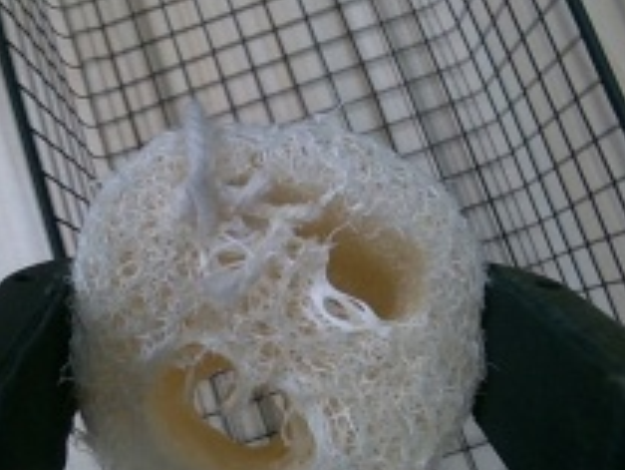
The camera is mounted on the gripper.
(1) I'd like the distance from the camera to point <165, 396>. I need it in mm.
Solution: About 77 mm
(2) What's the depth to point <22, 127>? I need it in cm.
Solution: About 16.4 cm
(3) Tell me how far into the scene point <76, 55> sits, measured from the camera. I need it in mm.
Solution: About 252 mm
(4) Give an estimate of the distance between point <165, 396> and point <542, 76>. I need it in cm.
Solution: About 22.2 cm
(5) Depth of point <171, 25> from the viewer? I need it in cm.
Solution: About 25.5 cm
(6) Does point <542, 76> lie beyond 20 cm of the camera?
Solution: Yes
